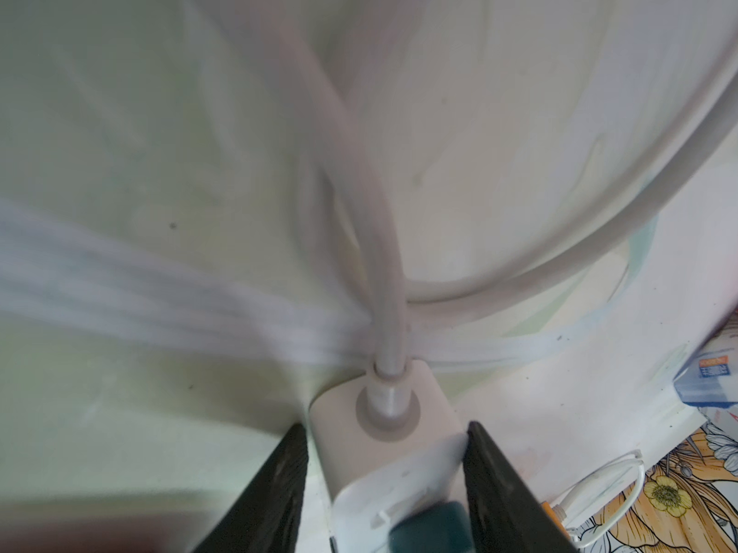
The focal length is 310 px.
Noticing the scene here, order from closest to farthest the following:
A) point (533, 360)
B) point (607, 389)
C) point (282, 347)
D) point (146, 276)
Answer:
1. point (146, 276)
2. point (282, 347)
3. point (533, 360)
4. point (607, 389)

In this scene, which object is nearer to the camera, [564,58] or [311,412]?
[564,58]

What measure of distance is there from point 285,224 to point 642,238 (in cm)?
13.5

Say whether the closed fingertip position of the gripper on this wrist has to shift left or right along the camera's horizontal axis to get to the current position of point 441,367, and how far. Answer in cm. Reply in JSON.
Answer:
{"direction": "right", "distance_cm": 2.0}

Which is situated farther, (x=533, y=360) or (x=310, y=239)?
(x=533, y=360)

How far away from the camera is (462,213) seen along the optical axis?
7.5 centimetres

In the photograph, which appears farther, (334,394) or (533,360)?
(533,360)

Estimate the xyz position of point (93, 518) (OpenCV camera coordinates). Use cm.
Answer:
(-7.0, 5.8, 8.6)

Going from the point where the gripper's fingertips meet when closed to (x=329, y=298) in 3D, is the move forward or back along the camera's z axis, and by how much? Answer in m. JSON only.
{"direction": "back", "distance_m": 0.021}

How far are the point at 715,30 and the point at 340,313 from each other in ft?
0.39

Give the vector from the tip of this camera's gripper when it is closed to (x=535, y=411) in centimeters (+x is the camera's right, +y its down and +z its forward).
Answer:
(8.7, 2.3, 7.3)

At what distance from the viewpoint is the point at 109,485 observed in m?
0.08

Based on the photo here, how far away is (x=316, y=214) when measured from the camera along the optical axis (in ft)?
0.20

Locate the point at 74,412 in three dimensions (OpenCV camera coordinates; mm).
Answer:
(-60, 26, 67)

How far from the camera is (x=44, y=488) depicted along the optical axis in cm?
7.5

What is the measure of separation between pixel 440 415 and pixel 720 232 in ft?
0.56

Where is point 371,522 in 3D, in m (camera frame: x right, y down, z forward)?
(0.001, 0.067, 0.093)

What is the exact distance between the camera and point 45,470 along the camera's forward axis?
0.07 metres

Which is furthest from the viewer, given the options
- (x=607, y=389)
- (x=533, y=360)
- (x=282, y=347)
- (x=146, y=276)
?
(x=607, y=389)

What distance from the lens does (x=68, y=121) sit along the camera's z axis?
0.04 metres

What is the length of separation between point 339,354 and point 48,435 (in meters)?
0.06

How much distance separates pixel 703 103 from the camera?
0.09 m

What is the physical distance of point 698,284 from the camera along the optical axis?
0.17m

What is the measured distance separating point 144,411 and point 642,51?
0.460ft

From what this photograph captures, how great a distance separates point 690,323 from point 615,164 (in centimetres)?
19.0

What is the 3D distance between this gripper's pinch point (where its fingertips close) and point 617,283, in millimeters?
115

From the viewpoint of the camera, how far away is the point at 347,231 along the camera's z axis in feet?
0.22
